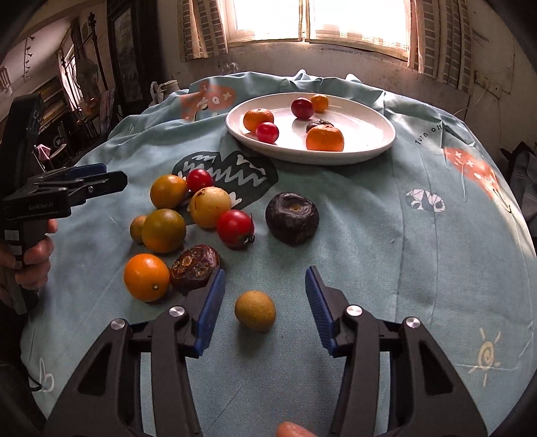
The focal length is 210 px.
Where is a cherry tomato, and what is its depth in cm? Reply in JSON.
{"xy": [235, 225], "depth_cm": 15.8}
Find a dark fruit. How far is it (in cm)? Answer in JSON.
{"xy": [291, 216], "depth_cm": 15.8}
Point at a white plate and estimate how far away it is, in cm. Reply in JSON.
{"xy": [368, 132], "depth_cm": 28.0}
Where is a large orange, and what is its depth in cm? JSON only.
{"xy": [146, 275], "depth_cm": 12.4}
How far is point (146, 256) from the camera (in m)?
0.134
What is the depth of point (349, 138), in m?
0.269
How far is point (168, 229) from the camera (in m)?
0.156
